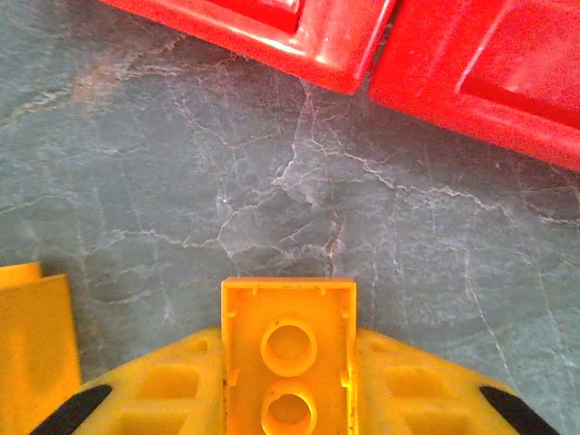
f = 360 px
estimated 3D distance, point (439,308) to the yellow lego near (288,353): 0.045m
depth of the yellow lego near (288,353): 0.086m
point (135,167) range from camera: 0.103m
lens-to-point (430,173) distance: 0.101m
